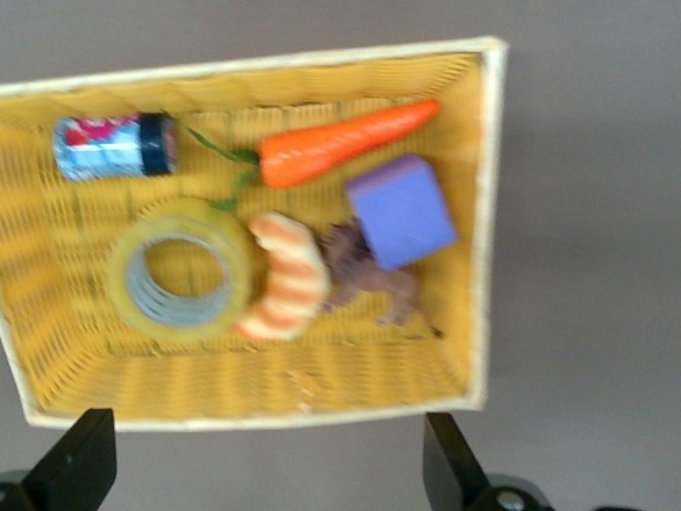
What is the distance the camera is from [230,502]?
0.562m

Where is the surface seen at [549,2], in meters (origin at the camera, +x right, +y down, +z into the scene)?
(0.157, -0.191, 0.395)

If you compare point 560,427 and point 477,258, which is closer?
point 477,258

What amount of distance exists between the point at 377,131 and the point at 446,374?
0.217 metres

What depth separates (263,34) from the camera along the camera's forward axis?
389 millimetres

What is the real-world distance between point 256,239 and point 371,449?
25.9 cm

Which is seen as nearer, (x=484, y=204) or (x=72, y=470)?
(x=72, y=470)

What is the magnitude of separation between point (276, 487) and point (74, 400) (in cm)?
22.8

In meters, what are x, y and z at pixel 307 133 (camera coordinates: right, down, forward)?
(-0.024, -0.090, 0.387)

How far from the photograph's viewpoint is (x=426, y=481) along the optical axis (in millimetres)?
150

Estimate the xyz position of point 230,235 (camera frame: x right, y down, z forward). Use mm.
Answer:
(-86, -15, 405)

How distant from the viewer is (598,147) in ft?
1.444

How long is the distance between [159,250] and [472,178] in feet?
0.868

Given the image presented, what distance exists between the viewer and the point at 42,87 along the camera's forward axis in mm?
332

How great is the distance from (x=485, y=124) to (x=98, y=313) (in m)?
0.365

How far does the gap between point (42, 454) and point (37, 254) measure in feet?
0.761

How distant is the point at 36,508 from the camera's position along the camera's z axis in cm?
10.9

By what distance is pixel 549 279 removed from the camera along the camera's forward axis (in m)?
0.483

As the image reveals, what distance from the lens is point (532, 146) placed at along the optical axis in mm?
436

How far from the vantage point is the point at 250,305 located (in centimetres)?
45.4

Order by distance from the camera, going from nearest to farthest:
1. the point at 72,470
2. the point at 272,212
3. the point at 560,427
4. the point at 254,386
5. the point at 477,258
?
1. the point at 72,470
2. the point at 477,258
3. the point at 272,212
4. the point at 254,386
5. the point at 560,427

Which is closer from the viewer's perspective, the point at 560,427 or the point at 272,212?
the point at 272,212

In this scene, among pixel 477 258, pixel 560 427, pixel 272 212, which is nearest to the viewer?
pixel 477 258
